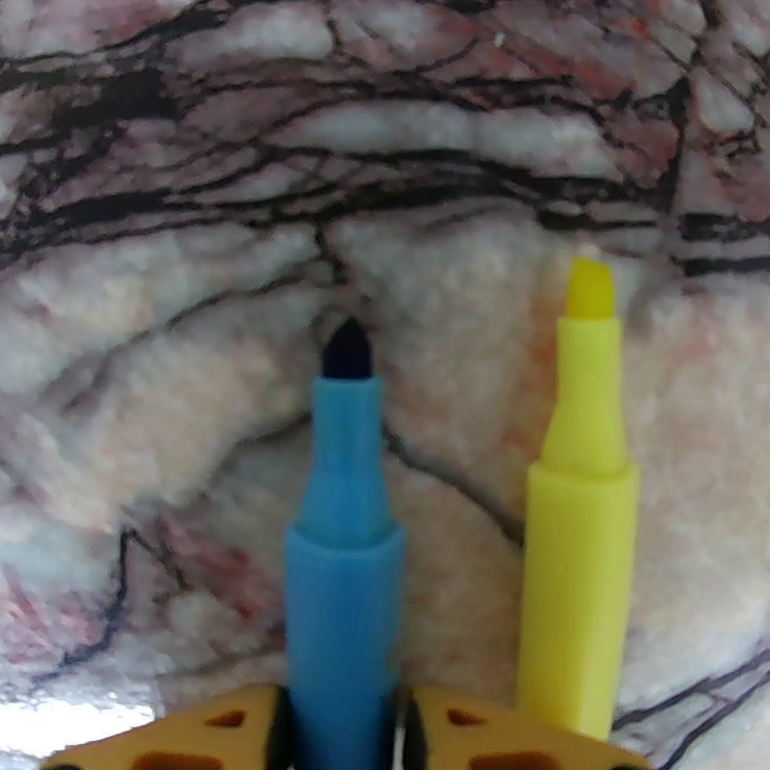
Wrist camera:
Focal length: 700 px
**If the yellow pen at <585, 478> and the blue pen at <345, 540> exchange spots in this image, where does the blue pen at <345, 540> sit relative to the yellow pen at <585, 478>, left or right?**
right

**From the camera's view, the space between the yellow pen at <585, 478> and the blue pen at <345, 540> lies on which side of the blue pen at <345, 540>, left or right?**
right

